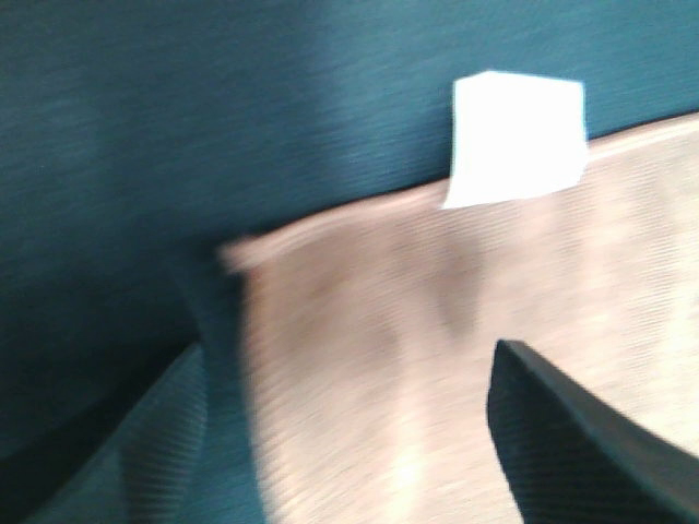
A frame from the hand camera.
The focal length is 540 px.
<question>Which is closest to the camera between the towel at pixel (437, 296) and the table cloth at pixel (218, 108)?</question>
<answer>table cloth</answer>
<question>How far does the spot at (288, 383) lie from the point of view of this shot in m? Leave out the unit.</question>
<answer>0.127</answer>
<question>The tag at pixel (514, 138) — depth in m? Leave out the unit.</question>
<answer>0.130</answer>
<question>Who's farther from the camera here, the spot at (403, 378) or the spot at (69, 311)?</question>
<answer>spot at (403, 378)</answer>
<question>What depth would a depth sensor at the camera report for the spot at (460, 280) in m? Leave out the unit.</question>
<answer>0.134</answer>
